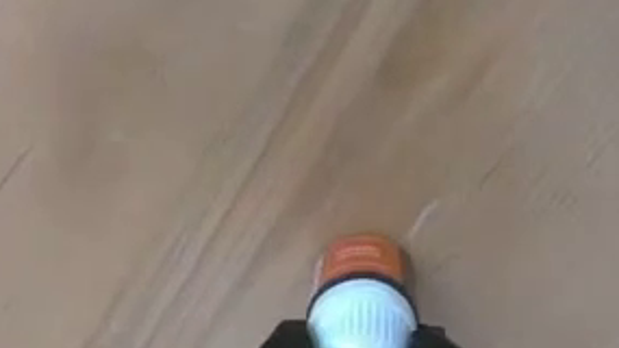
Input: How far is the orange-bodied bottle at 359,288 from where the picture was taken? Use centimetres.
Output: Relative to the camera, the orange-bodied bottle at 359,288 sits at a depth of 10.9 cm.
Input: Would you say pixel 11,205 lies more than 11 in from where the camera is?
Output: no
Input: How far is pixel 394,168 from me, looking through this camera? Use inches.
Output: In this image, the depth of pixel 394,168 is roughly 5.2 in.
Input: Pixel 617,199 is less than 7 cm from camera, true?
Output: no
